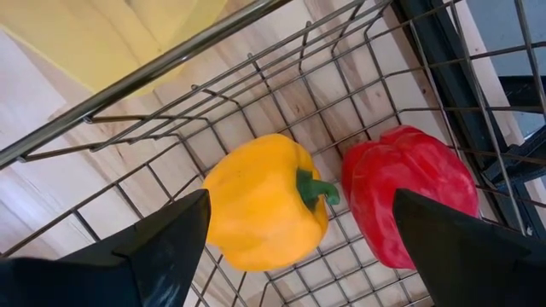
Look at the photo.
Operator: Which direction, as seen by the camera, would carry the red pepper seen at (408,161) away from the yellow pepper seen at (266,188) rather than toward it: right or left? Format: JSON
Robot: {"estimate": "right"}
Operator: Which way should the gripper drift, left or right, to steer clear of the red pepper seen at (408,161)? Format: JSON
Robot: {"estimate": "left"}
